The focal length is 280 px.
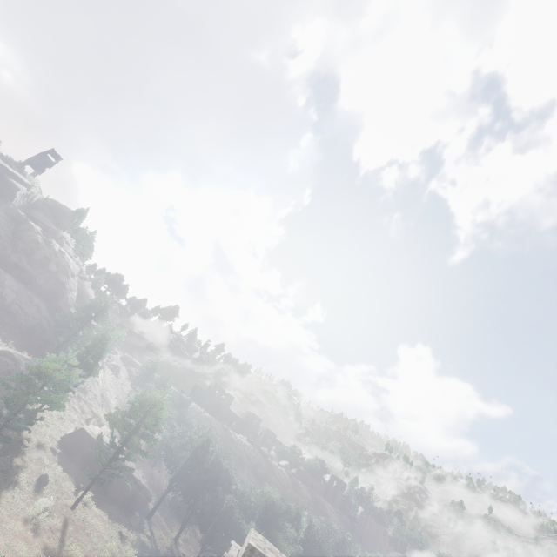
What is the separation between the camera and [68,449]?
31.1m

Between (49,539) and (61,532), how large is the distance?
5.97ft

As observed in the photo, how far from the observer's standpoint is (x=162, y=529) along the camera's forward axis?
3697cm

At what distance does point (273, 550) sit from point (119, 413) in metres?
26.8

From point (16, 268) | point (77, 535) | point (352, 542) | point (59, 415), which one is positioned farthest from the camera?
point (352, 542)

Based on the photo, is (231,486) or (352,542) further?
(352,542)

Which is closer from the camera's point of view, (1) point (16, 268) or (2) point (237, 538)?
(2) point (237, 538)

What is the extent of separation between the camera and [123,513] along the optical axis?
3152 centimetres

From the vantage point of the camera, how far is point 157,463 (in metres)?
58.3

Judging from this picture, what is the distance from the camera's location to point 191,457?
3888cm

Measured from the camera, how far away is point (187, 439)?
4047 centimetres

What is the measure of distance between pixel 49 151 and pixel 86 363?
6474cm

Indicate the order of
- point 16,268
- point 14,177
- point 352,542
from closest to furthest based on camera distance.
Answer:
point 16,268 → point 14,177 → point 352,542

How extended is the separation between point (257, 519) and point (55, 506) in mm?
24888

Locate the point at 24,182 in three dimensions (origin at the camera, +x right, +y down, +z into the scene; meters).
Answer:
(-47.60, -18.04, 52.25)

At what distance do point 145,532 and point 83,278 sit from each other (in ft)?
160

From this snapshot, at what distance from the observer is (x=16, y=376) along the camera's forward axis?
20.7m

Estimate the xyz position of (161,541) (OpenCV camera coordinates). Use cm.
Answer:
(-1416, 3185, 3369)

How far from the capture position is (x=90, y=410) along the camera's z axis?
43875 millimetres

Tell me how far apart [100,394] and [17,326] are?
19.1 m

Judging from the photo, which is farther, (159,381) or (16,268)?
(159,381)

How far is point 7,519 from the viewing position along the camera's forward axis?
1905 cm

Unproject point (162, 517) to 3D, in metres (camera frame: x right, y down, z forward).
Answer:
(-16.97, 34.90, 40.69)
